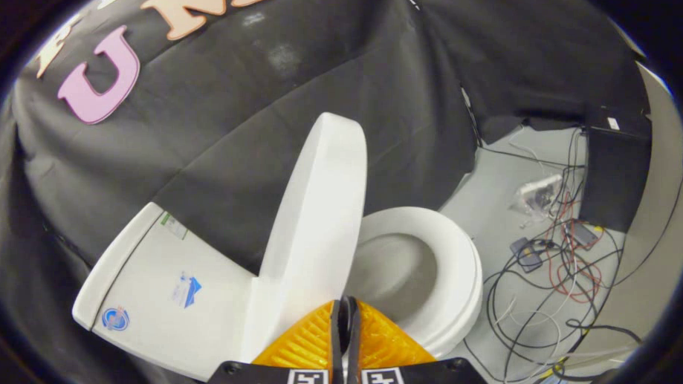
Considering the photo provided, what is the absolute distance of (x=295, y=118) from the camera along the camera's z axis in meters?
0.647

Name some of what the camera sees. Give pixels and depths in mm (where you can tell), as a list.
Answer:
- tank [161,289]: 286 mm
- black box [614,177]
- open bowl [395,270]
- seat [458,267]: 264 mm
- small clear plastic bag [536,194]

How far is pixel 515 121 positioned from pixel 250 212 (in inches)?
49.67

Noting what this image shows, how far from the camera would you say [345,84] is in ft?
2.197

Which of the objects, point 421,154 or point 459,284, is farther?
point 421,154

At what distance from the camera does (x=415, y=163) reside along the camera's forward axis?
821 mm

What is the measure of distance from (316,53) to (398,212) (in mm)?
564

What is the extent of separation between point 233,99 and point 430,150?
26.42 inches

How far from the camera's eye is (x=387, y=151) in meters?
0.775

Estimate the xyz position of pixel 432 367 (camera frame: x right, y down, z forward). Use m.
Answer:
(0.031, 0.068, 0.058)

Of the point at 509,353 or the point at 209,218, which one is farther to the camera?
the point at 209,218

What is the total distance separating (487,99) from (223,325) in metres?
1.308

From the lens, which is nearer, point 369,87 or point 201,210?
point 201,210

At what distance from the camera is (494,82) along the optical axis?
2.738 ft

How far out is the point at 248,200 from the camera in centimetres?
66.4

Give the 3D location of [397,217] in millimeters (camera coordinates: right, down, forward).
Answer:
(99, 50, 415)

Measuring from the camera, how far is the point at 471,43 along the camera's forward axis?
743mm

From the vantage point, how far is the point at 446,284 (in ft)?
0.850
